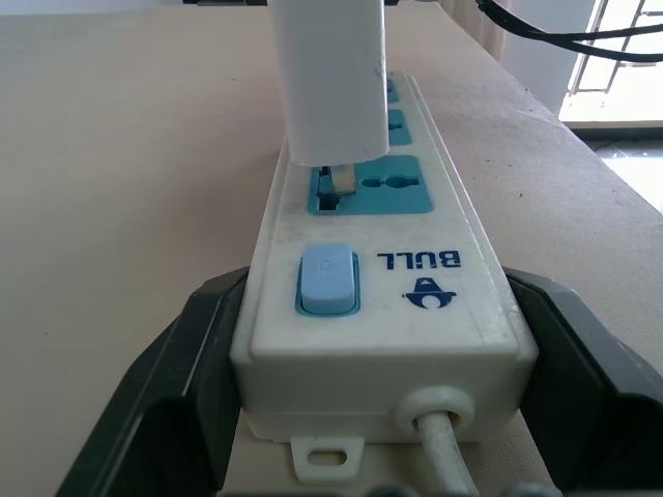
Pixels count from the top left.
Give me the direct distance from pixel (337,107) to pixel (155,241). I need it in cm.
Roughly 10.2 centimetres
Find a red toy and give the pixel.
I don't see any red toy in this image.
Where in the image do you see a socket, and how far from the camera (in cm)?
(370,193), 11.6 centimetres
What's the camera's distance to the white charger, in cm?
Roughly 8.2 centimetres
Estimate, in the real 3D scene, the distance from the blue switch at (328,281) to pixel (340,105). I need it in cm.
Roughly 3.8 centimetres
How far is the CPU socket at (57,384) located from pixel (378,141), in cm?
I don't see any CPU socket in this image.
How far off is pixel (357,291) from whoever took this picture, in cm?
Roughly 8.5 centimetres
